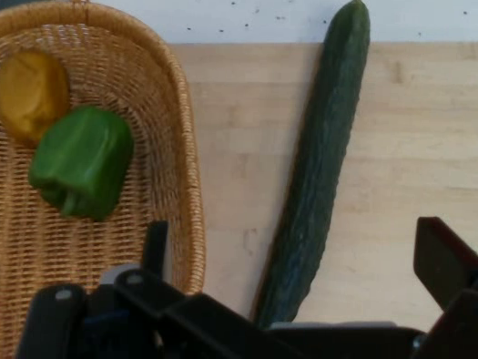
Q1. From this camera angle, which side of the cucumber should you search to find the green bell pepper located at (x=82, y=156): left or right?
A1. left

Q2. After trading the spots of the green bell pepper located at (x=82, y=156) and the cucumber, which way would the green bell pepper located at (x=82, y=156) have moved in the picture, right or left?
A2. right

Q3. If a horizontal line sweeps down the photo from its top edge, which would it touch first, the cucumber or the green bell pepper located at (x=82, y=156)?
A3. the green bell pepper

